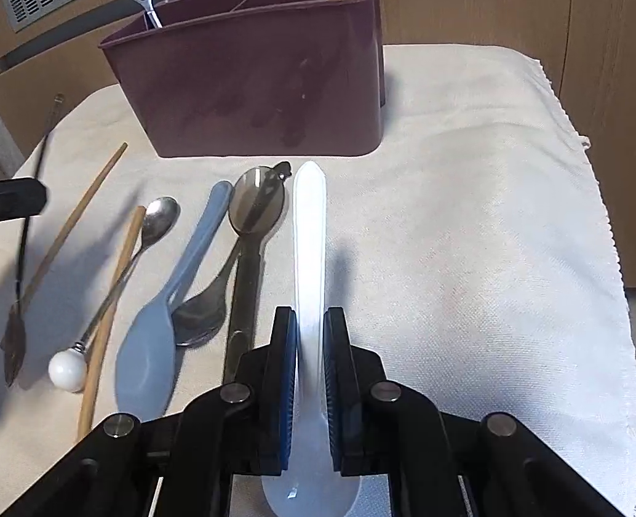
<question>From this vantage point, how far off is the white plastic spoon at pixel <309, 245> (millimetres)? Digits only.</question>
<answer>119</answer>
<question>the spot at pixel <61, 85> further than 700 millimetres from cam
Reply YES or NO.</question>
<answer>NO</answer>
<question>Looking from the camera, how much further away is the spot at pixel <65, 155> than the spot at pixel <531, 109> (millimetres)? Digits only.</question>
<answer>99</answer>
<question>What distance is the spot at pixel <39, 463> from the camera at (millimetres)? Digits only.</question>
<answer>132</answer>
